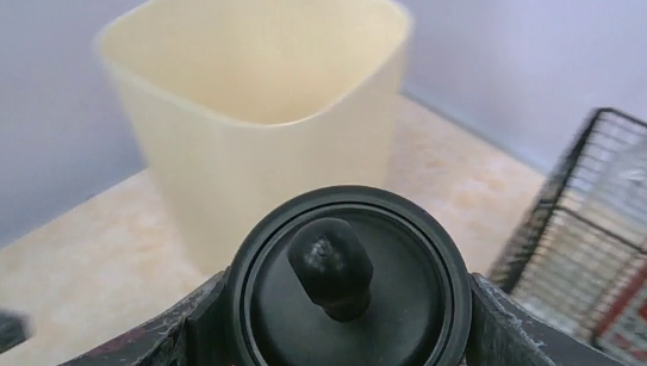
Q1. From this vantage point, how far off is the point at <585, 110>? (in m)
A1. About 0.620 meters.

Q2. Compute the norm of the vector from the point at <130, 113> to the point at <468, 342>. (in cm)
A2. About 35.0 centimeters.

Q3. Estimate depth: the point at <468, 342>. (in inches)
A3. About 5.0 inches.

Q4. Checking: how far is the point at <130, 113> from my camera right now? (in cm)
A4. About 40.9 centimeters.

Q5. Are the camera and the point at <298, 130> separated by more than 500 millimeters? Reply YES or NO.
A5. NO.

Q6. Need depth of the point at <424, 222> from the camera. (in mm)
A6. About 128 millimeters.

